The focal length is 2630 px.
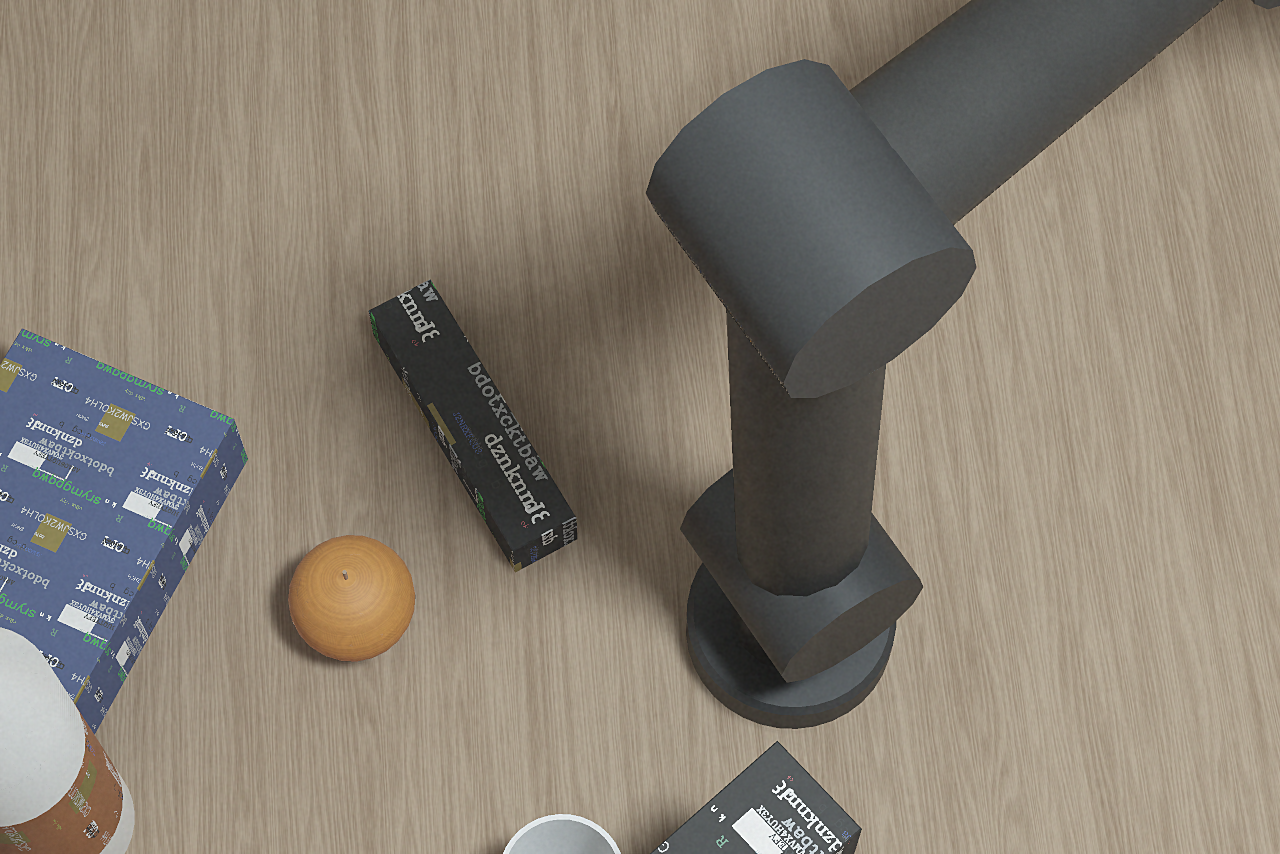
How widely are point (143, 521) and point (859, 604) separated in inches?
17.45

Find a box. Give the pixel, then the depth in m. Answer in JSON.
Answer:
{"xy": [99, 508], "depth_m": 1.587}

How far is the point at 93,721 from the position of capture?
5.200 ft

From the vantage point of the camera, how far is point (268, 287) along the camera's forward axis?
5.642 feet

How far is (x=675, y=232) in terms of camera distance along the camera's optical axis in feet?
3.64

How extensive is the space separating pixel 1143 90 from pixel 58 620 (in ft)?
2.62

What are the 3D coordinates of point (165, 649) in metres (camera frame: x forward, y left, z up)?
(1.620, 0.293, -0.137)

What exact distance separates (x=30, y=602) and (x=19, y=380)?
14.7 cm

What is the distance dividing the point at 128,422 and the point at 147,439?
0.66 inches

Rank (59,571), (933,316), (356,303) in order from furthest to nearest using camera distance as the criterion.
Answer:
(356,303), (59,571), (933,316)

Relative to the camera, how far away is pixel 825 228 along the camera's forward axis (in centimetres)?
105.7

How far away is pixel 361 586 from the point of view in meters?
1.56

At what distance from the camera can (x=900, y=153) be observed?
110.2 centimetres

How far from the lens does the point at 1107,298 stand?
67.63 inches

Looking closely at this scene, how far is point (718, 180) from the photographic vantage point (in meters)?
1.08

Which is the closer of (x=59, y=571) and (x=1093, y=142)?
(x=59, y=571)

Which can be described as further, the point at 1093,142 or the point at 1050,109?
the point at 1093,142

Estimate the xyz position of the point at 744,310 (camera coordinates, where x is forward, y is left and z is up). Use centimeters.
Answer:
(108.6, -4.3, 4.8)
